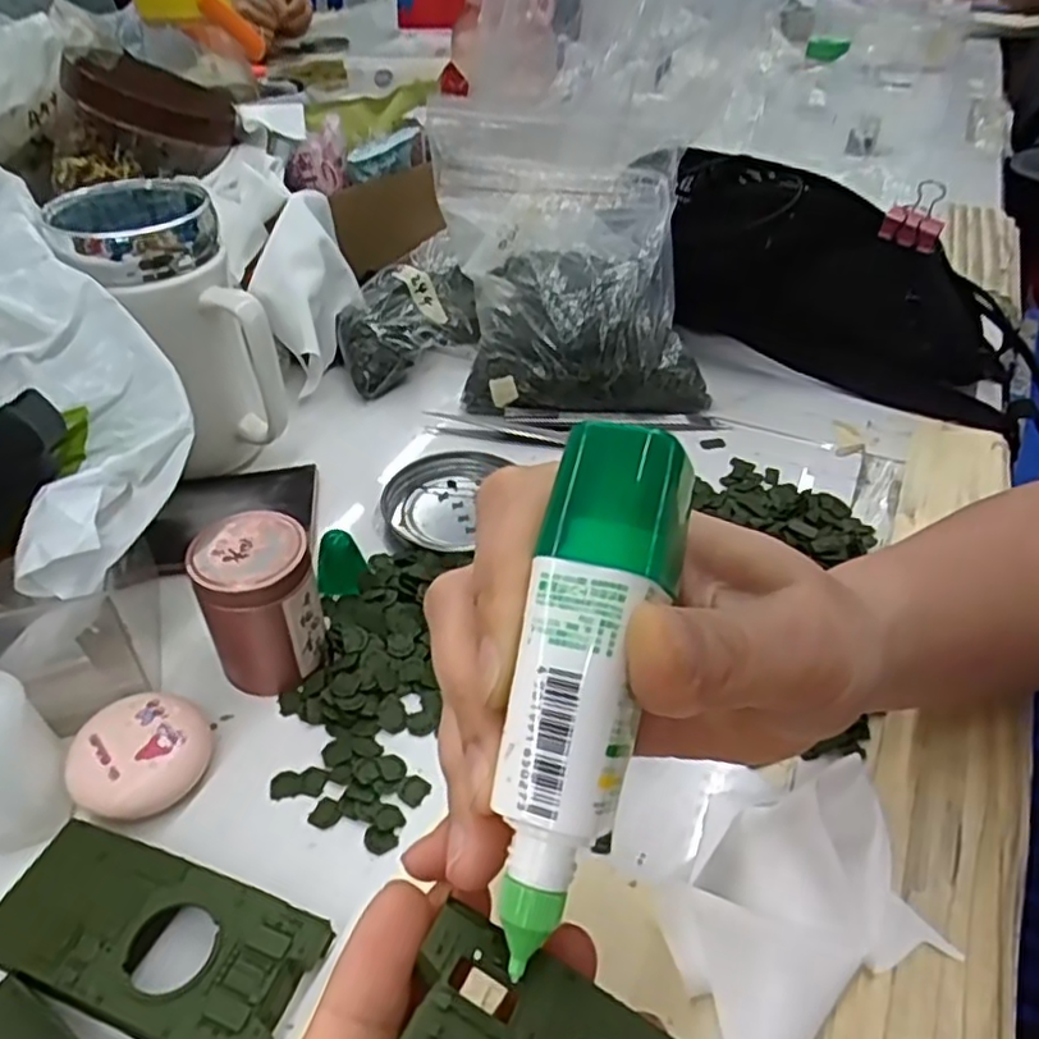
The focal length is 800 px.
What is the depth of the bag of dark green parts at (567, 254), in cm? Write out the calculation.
Endpoints: (567, 111), (567, 411)
Real size ≈ 18.3 cm
Size in the image = 411 − 111 = 300 px
Depth = focal length × real size ÷ size in the image = 800 × 18.3 ÷ 300 = 48.8 cm
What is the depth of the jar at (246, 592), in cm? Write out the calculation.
Endpoints: (232, 515), (293, 688)
Real size ≈ 7.5 cm
Size in the image = √((293 − 232)² + (688 − 515)²) = 183 px
Depth = focal length × real size ÷ size in the image = 800 × 7.5 ÷ 183 = 32.8 cm
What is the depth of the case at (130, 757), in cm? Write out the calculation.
Endpoints: (66, 756), (212, 756)
Real size ≈ 5.4 cm
Size in the image = 212 − 66 = 146 px
Depth = focal length × real size ÷ size in the image = 800 × 5.4 ÷ 146 = 29.6 cm
